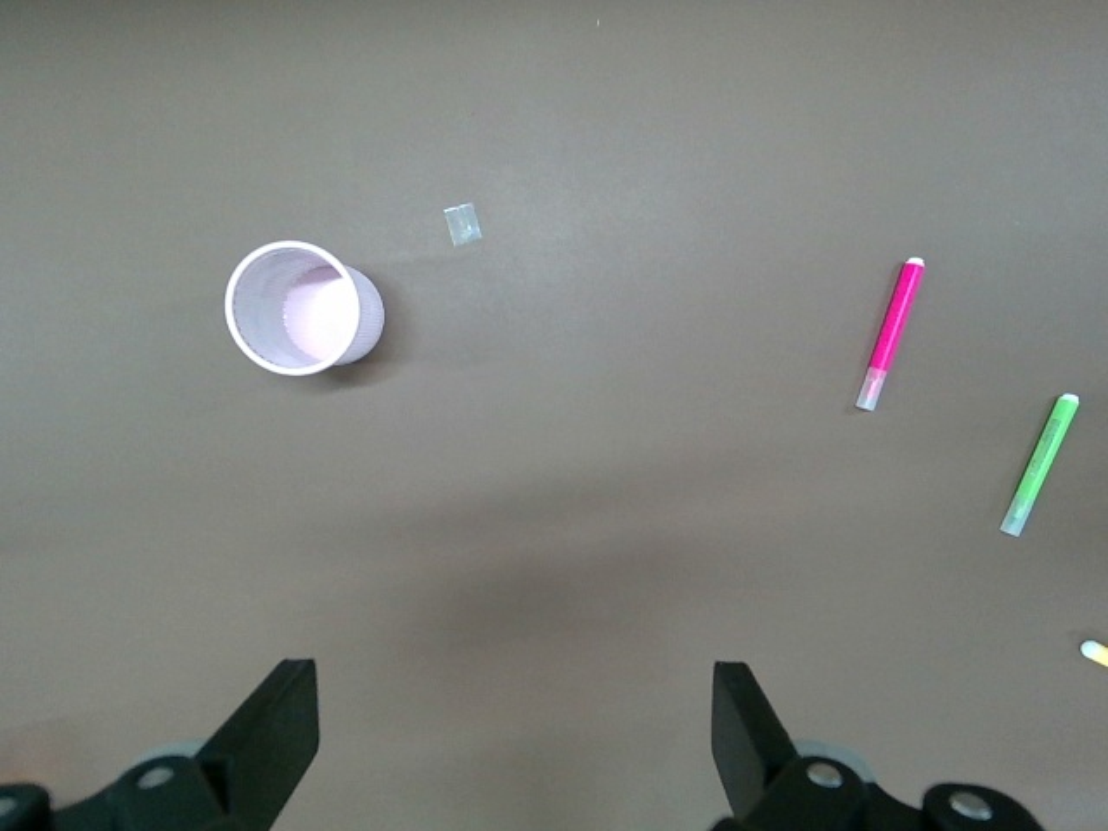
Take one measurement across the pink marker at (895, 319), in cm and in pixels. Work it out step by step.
Real size ~ 13.0 cm
Opposite edges: (864, 410), (916, 259)
Apparent size = sqrt((916 - 864)**2 + (410 - 259)**2) = 160 px
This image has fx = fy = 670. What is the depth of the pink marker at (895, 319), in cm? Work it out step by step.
Depth = focal length * real size / apparent size = 670 * 13.0 / 160 = 54.4 cm
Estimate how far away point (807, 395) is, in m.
0.57
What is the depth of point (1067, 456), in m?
0.58
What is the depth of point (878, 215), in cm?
54.6
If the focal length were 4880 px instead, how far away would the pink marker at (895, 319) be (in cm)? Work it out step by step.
Depth = focal length * real size / apparent size = 4880 * 13.0 / 160 = 396.5 cm
